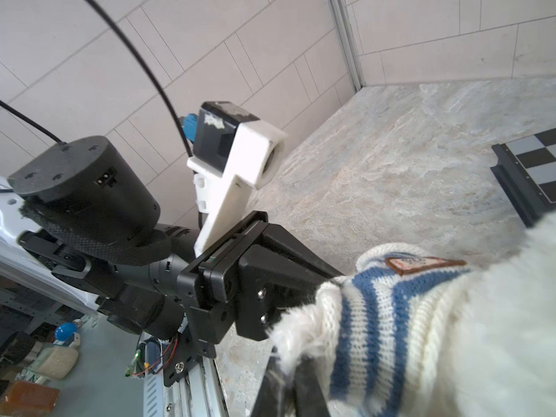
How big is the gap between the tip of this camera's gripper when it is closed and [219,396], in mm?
314

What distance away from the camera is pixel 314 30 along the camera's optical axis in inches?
27.45

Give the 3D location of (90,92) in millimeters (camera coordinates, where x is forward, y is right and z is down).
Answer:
(546, -413, -239)

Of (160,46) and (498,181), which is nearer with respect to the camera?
(498,181)

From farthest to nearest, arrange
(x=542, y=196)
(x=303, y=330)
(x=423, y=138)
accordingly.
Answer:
(x=423, y=138) > (x=542, y=196) > (x=303, y=330)

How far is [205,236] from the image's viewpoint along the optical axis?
0.496 feet

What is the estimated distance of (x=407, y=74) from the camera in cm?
63.9

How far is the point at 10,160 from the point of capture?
20.74 inches

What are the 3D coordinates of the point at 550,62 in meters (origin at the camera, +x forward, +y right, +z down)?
(0.415, 0.476, -0.238)

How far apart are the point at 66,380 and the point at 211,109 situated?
28.81 inches

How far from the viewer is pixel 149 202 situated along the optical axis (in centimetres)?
18.1

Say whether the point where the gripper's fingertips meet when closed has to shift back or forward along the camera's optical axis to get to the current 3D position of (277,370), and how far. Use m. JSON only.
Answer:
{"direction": "back", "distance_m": 0.017}

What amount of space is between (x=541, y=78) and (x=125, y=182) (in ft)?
2.07

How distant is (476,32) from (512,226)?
413 millimetres

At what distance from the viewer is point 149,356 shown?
1.454 ft

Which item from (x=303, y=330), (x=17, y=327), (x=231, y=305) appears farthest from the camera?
(x=17, y=327)

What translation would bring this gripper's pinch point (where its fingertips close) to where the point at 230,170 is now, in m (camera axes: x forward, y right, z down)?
(0.045, -0.028, -0.076)

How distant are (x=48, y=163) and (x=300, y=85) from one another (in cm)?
68.8

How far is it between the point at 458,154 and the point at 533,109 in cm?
12.2

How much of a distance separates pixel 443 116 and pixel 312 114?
39.5 cm

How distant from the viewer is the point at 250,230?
7.03 inches

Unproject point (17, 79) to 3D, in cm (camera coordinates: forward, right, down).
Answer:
(49.7, -51.5, -24.0)

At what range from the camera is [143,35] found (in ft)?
1.82

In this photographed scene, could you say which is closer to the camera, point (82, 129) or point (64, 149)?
point (64, 149)

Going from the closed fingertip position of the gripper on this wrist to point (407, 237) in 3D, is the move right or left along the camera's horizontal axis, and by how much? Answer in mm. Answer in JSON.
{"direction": "right", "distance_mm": 188}

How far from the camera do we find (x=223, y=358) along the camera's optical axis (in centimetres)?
36.0

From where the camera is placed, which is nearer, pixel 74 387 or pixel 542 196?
pixel 542 196
